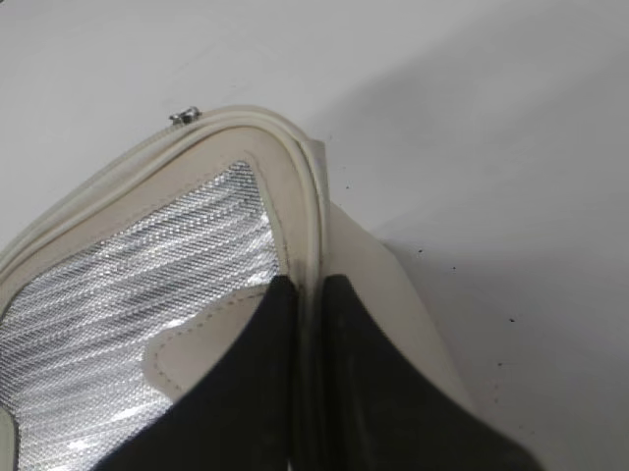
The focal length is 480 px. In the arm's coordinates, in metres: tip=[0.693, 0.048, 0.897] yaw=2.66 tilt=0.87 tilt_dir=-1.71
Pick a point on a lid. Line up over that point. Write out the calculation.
Lid: at (306, 294)
Where the gripper would land: (391, 354)
Offset right in the picture: about 0.003 m
Offset up in the picture: about 0.004 m
Picture right, in the arm's axes = (cos(yaw), sin(yaw)) = (cos(2.66), sin(2.66)) = (-0.886, 0.463)
Picture up, in the arm's axes = (-sin(yaw), cos(yaw)) = (-0.463, -0.886)
Move = offset right * picture right + offset up * picture up = 0.003 * (-0.886, 0.463) + 0.004 * (-0.463, -0.886) = (-0.005, -0.002) m
Goal = tip + move = (0.693, 0.048) + (-0.005, -0.002) = (0.688, 0.046) m
Length of the move = sqrt((-0.005)^2 + (-0.002)^2) = 0.005 m
Lined up before the move (within 0.02 m)? 0.005 < 0.02, so yes
